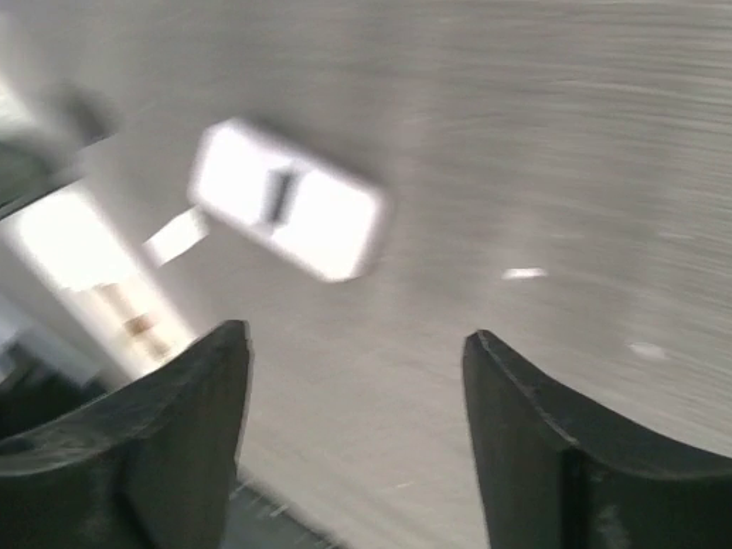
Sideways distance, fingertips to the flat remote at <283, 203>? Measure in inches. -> It comes to 1.8 in to the left.
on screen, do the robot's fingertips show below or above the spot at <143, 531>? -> The robot's fingertips appear above the spot at <143, 531> in the picture.
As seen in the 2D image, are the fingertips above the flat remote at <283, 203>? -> No.
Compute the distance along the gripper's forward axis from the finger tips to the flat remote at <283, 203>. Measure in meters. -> Estimated 0.169 m.
